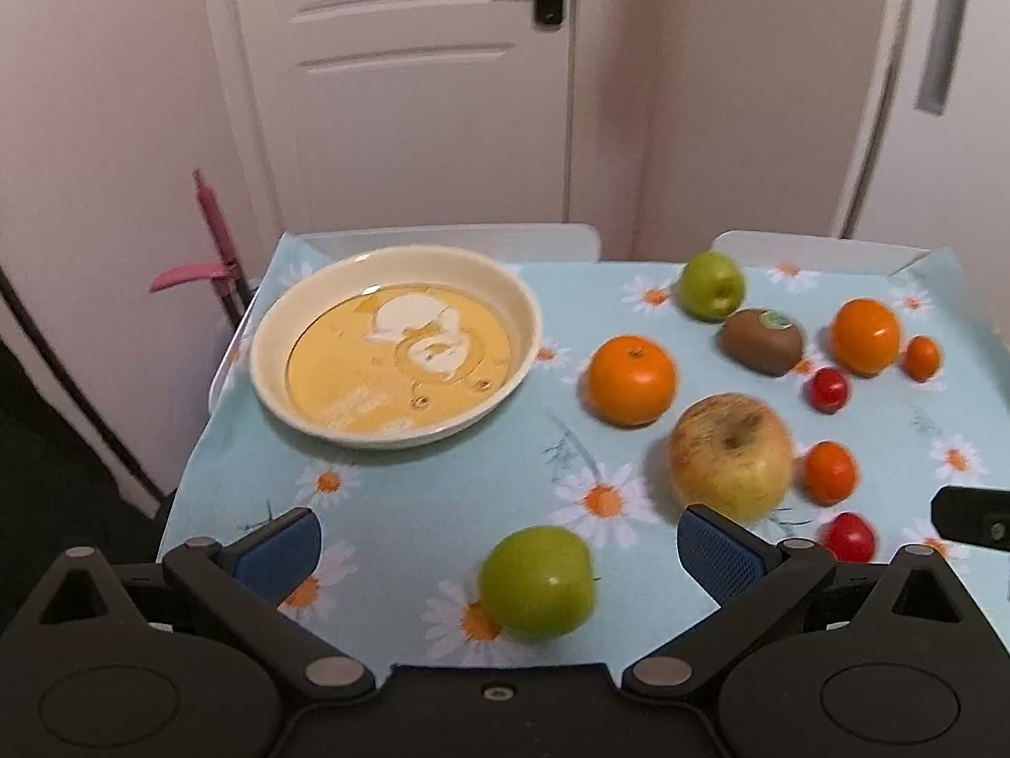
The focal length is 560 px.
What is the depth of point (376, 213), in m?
1.369
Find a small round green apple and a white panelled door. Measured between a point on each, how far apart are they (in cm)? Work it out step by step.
Small round green apple: at (538, 581), depth: about 23.0 cm
White panelled door: at (403, 56), depth: about 107.7 cm
Gap across the image: about 85.3 cm
Depth gap = 107.7 - 23.0 = 84.7 cm
Total distance = sqrt(gap across the image^2 + depth gap^2) = sqrt(85.3^2 + 84.7^2) = 120.2 cm
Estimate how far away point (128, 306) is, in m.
0.819
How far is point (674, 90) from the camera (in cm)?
99.5
